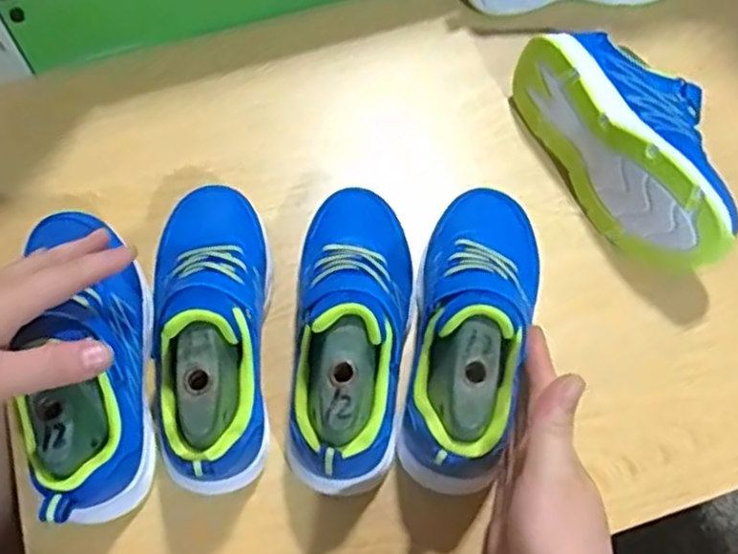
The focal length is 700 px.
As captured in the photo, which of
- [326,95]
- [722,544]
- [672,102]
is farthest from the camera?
[722,544]

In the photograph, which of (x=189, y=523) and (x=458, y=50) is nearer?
(x=189, y=523)

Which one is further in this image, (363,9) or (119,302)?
(363,9)

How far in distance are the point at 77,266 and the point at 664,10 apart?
53.0 centimetres

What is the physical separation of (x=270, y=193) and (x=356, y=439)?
0.220 metres

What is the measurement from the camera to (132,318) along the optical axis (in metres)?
0.463

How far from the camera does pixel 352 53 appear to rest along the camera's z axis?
59.8 cm

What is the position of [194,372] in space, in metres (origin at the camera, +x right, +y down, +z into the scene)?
(-0.097, 0.053, 0.387)

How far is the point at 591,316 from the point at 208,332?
0.884 ft

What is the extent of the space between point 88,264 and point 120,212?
14.2cm

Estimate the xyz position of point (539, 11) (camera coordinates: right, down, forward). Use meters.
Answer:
(0.146, -0.227, 0.612)

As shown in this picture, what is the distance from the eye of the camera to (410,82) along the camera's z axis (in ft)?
1.910

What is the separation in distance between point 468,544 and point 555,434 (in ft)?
0.382

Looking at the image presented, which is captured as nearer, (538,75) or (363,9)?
(538,75)

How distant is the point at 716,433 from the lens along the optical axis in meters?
0.478

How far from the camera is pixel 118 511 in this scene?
0.420m

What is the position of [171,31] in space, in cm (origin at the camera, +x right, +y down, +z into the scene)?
(-16.6, -20.6, 58.2)

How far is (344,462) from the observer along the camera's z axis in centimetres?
39.3

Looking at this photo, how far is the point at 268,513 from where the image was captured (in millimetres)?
441

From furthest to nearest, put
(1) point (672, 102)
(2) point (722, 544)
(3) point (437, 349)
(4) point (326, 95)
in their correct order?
(2) point (722, 544) → (4) point (326, 95) → (1) point (672, 102) → (3) point (437, 349)

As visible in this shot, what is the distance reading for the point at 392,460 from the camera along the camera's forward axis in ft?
1.486

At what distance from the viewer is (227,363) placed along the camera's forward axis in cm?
40.6

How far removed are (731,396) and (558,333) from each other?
4.80 inches
